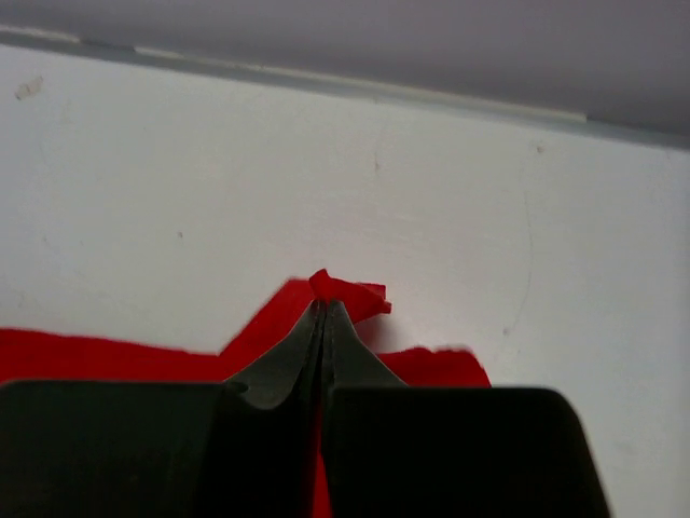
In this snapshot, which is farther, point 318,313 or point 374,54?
point 374,54

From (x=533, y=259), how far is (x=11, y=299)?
41.4 centimetres

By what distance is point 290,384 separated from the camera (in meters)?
0.077

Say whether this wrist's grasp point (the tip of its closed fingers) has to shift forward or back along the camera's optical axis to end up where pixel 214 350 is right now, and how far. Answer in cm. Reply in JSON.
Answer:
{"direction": "forward", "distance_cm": 15.8}

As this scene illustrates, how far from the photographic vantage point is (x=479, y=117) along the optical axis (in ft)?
1.175

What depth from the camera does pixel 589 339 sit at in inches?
11.11

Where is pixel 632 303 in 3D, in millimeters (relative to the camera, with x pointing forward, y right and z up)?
(287, 197, -26)

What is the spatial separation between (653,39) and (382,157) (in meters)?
0.204

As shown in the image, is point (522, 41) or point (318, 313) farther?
point (522, 41)

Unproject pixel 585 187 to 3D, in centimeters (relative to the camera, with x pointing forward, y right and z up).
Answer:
(32.4, 18.6, 6.0)

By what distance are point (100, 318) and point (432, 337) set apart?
0.833 ft

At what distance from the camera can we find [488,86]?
36.8 centimetres

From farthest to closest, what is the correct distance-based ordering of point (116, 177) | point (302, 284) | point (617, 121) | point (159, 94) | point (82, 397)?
point (159, 94), point (116, 177), point (617, 121), point (302, 284), point (82, 397)

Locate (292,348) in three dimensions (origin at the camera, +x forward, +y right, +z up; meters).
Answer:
(0.099, -0.012, -0.019)

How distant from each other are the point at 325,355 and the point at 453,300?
0.726 ft

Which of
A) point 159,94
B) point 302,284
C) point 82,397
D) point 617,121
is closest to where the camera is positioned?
point 82,397

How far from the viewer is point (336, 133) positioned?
0.368m

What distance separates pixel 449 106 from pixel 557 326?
0.671ft

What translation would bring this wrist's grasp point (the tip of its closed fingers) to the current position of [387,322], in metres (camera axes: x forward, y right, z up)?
(0.152, 0.036, -0.024)

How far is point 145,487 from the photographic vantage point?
0.029 meters

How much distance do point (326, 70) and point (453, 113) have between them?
137mm

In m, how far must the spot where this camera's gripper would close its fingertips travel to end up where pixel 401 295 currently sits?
0.165

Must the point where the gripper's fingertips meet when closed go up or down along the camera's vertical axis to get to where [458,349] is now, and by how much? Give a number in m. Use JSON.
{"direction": "down", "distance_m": 0.040}

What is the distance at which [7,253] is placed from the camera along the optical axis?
0.360 metres

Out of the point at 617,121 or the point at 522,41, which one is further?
the point at 617,121

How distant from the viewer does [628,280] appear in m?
0.294

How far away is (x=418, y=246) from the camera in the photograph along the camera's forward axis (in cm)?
32.1
